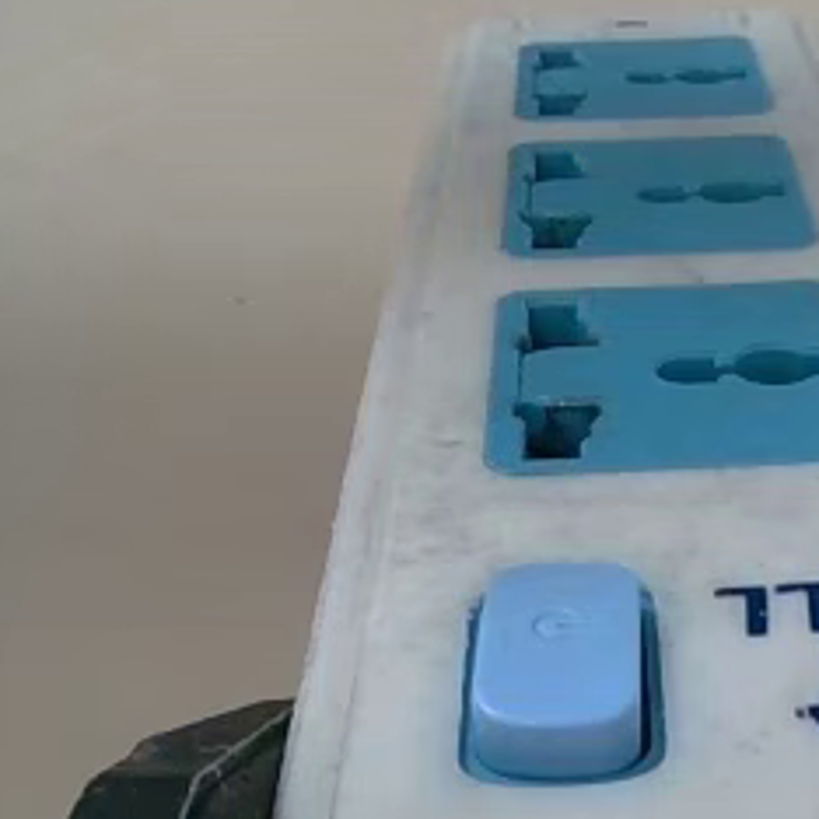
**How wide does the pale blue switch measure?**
1.1cm

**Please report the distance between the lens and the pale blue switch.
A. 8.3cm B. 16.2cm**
A

